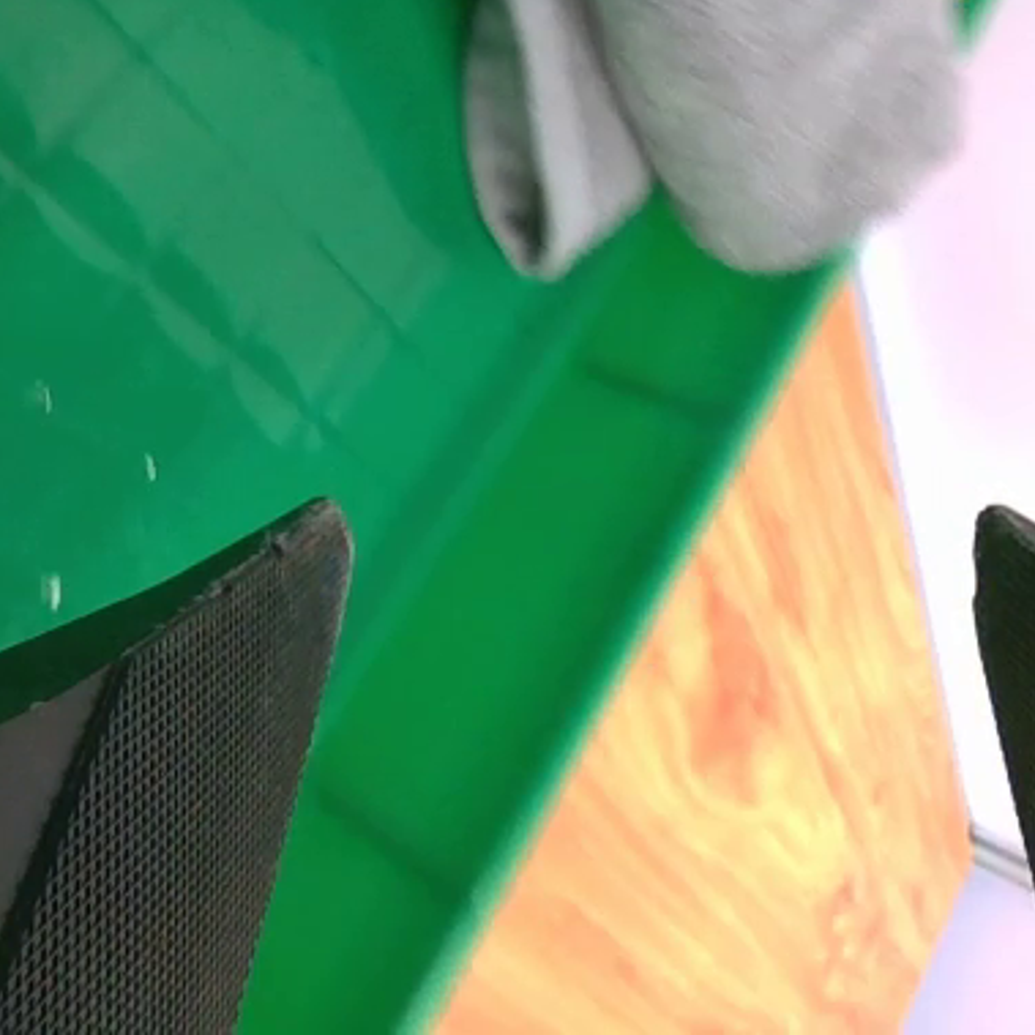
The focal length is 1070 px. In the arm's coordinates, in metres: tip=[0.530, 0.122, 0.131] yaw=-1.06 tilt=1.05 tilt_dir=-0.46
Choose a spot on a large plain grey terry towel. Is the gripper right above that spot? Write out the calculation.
Large plain grey terry towel: at (716, 9)
Where the gripper would land: (208, 382)
Gap right in the picture ≈ 0.065 m
Gap up in the picture ≈ 0.068 m
Picture right, in the arm's axes = (cos(yaw), sin(yaw)) = (cos(-1.06), sin(-1.06)) = (0.489, -0.872)
Picture up, in the arm's axes = (-sin(yaw), cos(yaw)) = (0.872, 0.489)
Move = gap right * picture right + gap up * picture up = 0.065 * (0.489, -0.872) + 0.068 * (0.872, 0.489) = (0.091, -0.023) m
Target = tip + move = (0.530, 0.122) + (0.091, -0.023) = (0.621, 0.099) m
Length of the move = sqrt(0.091^2 + (-0.023)^2) = 0.094 m
Lined up (within 0.02 m)? 0.094 >= 0.02, so no
